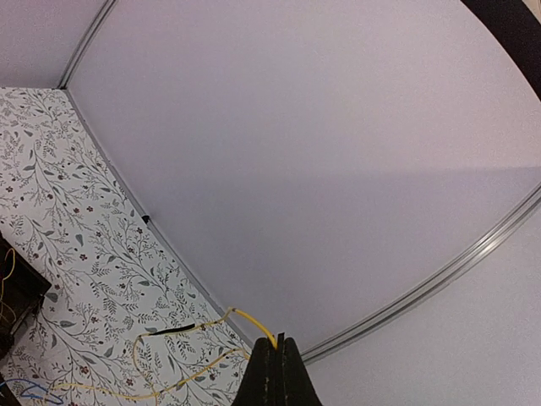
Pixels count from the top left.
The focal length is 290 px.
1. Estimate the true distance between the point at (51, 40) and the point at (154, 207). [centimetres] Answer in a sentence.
The direct distance between the point at (51, 40) and the point at (154, 207) works out to 65.9 cm.
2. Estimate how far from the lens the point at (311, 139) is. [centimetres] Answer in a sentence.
In camera coordinates, the point at (311, 139) has a depth of 59.3 cm.
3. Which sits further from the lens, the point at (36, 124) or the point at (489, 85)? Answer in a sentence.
Looking at the point at (489, 85) and the point at (36, 124), the one further back is the point at (36, 124).
